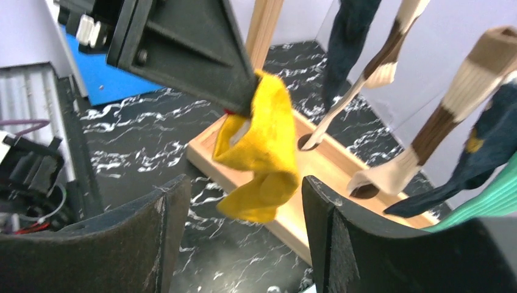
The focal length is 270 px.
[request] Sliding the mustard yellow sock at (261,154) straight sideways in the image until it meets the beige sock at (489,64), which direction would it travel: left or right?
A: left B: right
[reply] B: right
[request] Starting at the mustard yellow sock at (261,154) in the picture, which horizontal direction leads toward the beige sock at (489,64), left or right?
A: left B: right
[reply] B: right
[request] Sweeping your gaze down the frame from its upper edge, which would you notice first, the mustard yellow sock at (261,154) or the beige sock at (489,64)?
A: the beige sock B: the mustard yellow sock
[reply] A: the beige sock
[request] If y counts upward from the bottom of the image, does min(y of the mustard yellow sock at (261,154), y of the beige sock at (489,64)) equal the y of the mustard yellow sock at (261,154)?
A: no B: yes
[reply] B: yes
